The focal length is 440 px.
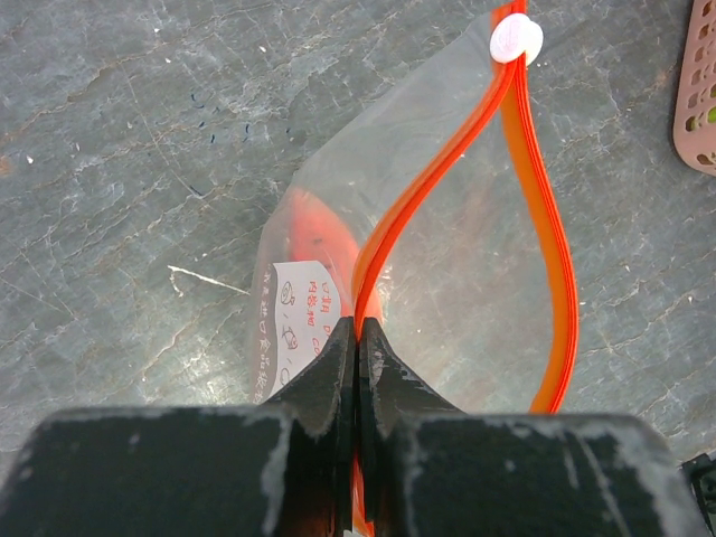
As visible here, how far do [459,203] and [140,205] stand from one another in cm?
25.6

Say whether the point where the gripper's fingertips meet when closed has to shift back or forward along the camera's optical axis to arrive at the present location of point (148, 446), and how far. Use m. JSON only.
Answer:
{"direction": "back", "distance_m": 0.117}

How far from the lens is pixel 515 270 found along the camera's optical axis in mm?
389

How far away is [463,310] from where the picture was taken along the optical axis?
378 millimetres

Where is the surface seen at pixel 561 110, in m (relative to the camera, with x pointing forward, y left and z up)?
(0.399, -0.181, 0.145)

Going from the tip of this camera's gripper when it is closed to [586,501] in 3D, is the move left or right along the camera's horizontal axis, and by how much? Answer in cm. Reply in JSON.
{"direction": "right", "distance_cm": 1.7}

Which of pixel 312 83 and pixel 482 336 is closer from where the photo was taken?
pixel 312 83

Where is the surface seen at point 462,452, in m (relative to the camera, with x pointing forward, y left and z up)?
(0.031, -0.007, -0.013)

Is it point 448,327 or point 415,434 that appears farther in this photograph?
point 448,327

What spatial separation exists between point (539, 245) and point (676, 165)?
0.574 ft

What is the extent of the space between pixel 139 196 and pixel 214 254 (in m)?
0.070

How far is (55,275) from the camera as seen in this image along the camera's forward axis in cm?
31.4

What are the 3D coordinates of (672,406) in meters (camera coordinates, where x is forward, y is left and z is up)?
(0.423, -0.302, -0.136)

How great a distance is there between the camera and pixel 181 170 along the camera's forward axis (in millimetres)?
332

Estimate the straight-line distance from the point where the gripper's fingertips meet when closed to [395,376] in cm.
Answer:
5.8

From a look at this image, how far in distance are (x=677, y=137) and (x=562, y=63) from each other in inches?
5.15

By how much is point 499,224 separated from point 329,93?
7.21 inches

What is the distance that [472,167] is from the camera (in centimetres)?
38.1

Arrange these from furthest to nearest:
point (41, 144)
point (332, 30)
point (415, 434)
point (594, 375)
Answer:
point (594, 375) → point (332, 30) → point (41, 144) → point (415, 434)

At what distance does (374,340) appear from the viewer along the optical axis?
11.6cm

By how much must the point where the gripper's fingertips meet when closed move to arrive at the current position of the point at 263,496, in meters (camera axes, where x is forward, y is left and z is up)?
(-0.119, 0.005, 0.003)

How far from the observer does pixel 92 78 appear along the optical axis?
0.320 meters

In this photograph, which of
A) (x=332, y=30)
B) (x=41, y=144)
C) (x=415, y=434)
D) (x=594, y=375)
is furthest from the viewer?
(x=594, y=375)

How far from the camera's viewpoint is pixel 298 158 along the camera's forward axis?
0.350 meters

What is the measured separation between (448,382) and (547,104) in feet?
0.872

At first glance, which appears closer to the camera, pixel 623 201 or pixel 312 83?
pixel 312 83

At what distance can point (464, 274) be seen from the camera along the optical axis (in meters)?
0.379
